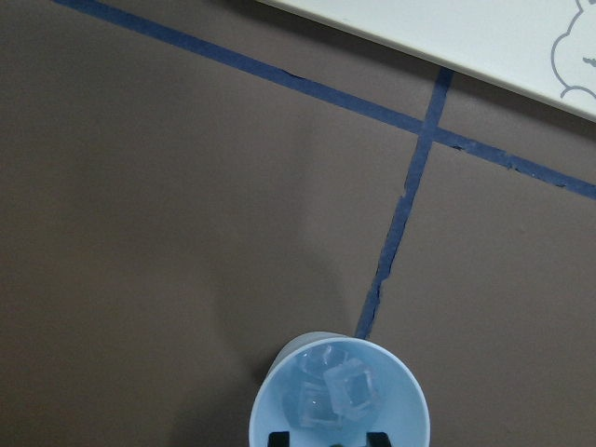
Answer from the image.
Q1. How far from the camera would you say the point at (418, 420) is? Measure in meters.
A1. 0.201 meters

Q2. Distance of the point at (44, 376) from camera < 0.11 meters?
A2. no

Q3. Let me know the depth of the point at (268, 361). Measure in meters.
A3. 0.261 meters

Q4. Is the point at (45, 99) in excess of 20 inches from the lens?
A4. no

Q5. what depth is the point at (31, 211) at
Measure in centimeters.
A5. 25.6 centimeters

